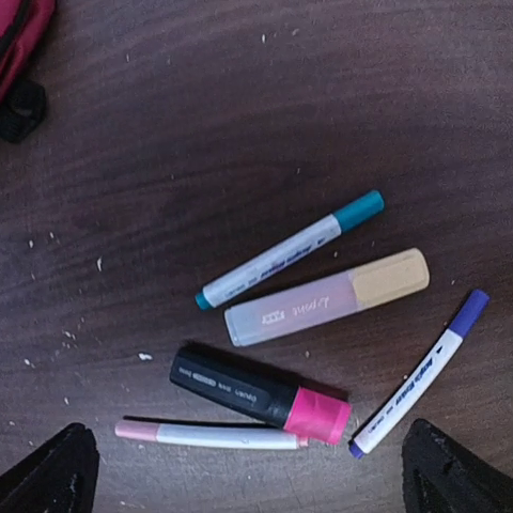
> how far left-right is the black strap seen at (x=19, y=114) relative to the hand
left by 19.5 cm
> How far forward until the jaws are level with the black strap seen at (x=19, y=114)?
22.1 cm
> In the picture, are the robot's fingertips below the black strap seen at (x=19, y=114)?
yes
